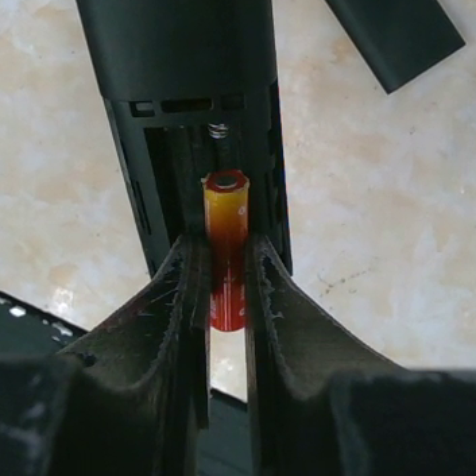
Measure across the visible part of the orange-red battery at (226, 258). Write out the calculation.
Physical size ≈ 3.9 cm
Edges: (226, 170), (226, 331)
Size in the image = 331 - 170 = 161 px
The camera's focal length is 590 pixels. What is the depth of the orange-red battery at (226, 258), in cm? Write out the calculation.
Depth = focal length * physical size / size in the image = 590 * 3.9 / 161 = 14.3 cm
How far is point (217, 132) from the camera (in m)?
0.132
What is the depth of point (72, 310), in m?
0.356
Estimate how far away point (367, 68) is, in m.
0.272
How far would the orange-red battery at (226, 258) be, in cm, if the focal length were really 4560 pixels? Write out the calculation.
Depth = focal length * physical size / size in the image = 4560 * 3.9 / 161 = 110.5 cm
